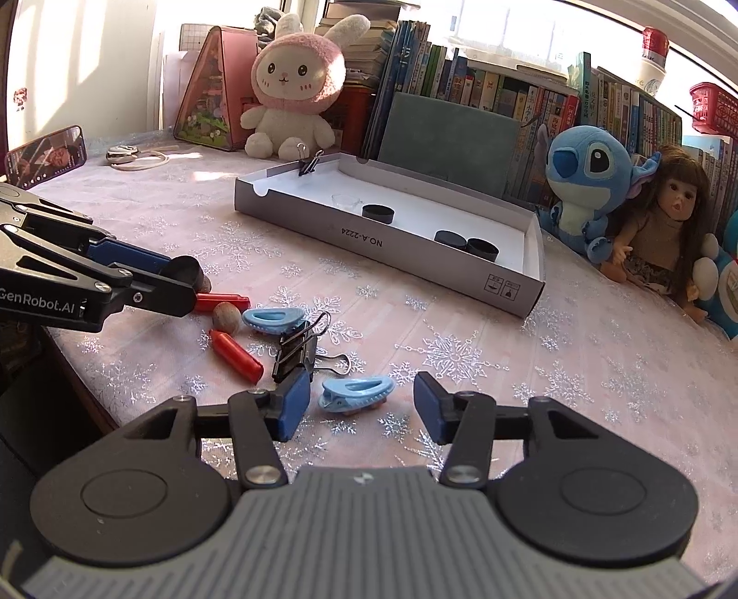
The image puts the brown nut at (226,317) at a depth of 7 in.
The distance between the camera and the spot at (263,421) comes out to 3 in.
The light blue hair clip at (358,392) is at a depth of 6 in.
